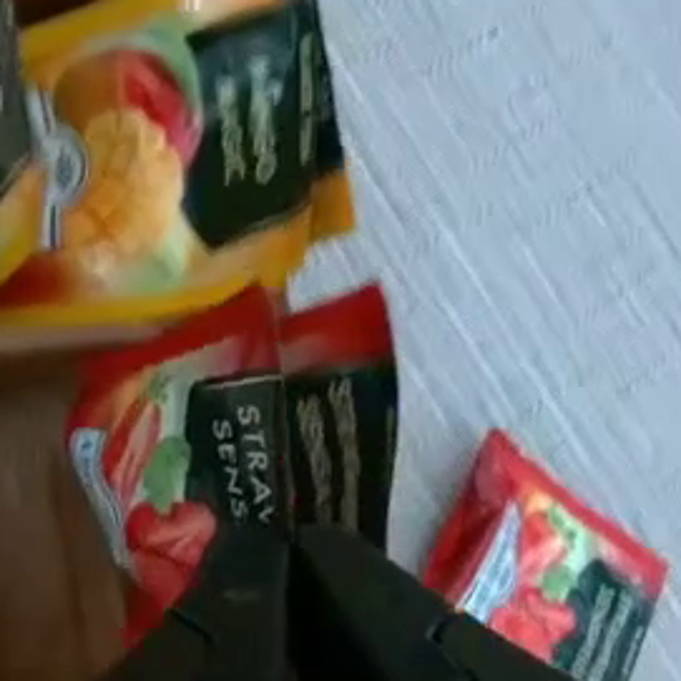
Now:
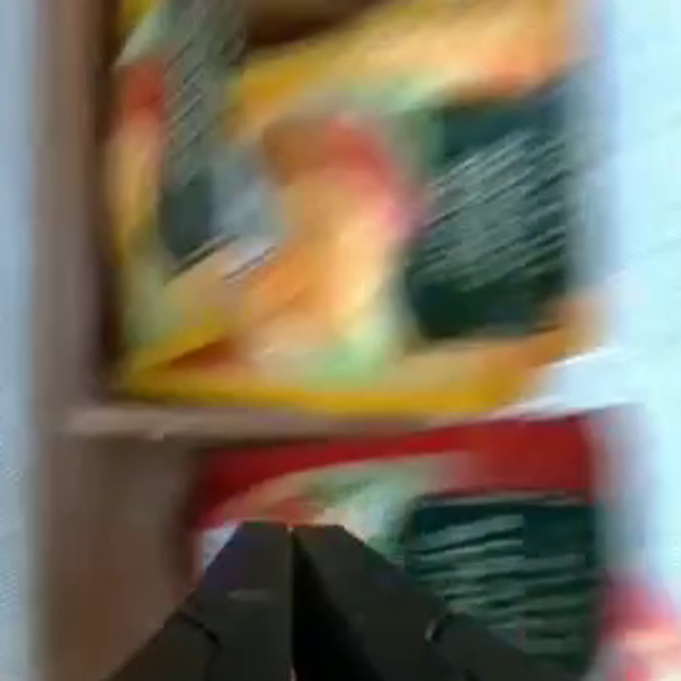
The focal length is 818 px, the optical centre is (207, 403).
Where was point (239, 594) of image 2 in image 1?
on the gripper
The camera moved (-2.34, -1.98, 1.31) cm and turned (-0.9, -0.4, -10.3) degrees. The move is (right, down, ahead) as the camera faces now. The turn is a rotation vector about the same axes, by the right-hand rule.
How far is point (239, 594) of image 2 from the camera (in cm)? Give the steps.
Match in image 1: it moves with the camera, so can't triangulate
Depth: about 7.9 cm
